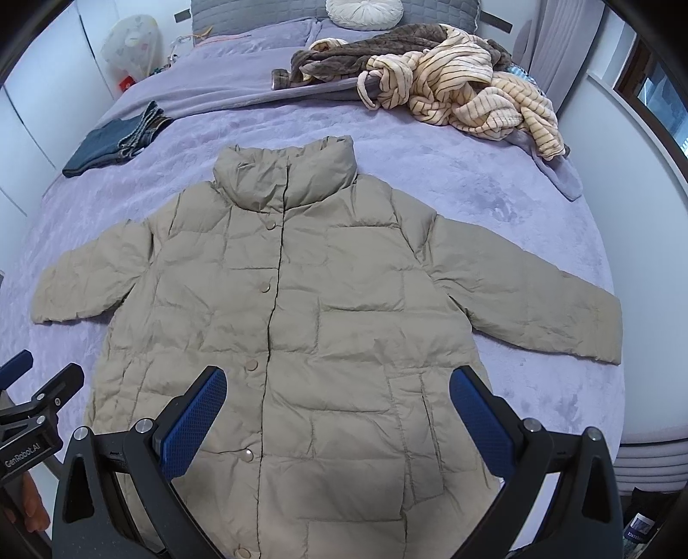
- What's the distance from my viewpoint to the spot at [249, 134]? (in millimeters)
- The depth of the spot at [249, 134] is 472 millimeters.
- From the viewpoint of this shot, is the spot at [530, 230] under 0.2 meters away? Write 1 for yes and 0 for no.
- 0
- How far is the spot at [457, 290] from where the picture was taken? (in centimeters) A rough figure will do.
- The range from the camera to the spot at [457, 290] is 31 centimeters.
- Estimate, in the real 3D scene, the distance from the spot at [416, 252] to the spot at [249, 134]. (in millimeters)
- Going straight from the spot at [416, 252] to the spot at [249, 134] covers 433 millimeters.
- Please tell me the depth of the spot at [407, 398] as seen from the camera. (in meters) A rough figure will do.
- Relative to the camera, the spot at [407, 398] sits at a depth of 0.26 meters.
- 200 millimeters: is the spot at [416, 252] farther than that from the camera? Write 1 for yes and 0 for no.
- 1
